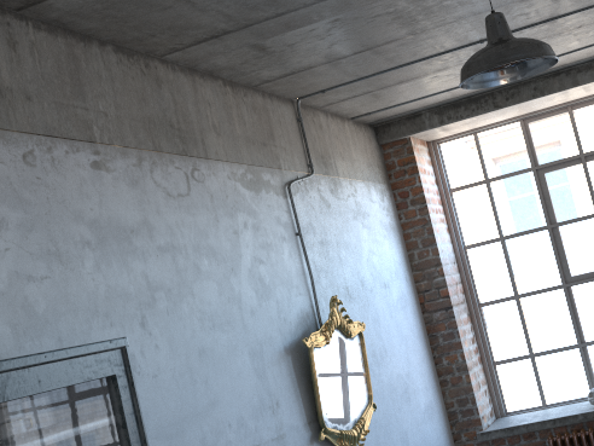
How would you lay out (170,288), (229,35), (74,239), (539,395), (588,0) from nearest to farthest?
1. (74,239)
2. (170,288)
3. (229,35)
4. (588,0)
5. (539,395)

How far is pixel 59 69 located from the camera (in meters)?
5.21

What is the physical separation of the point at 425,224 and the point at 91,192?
5.54 metres

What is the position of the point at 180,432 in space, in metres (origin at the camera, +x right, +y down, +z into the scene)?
(-0.58, 1.05, 5.41)

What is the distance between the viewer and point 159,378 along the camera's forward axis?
5351mm

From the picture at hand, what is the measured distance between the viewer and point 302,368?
7.12m

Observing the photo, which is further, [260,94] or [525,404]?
[525,404]

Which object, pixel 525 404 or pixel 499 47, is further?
pixel 525 404

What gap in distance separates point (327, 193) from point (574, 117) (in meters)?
3.29

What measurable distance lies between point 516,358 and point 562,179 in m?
1.84

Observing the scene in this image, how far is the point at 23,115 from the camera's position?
4.82 metres

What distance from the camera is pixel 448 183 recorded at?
1094 cm

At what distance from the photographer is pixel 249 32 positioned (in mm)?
6189

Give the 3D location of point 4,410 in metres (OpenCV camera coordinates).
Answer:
(-0.89, 0.57, 3.29)

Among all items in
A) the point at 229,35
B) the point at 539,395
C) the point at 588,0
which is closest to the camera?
the point at 229,35

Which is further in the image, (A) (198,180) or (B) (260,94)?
(B) (260,94)

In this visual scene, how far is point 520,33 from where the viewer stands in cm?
786

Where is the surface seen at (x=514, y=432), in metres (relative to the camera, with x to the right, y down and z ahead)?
(2.01, 1.92, 9.85)

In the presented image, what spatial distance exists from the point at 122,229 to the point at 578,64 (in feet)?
18.6

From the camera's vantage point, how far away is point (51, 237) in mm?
4779

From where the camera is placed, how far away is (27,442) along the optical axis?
11.0 feet

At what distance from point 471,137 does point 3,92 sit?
6896mm

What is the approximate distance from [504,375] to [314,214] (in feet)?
12.0
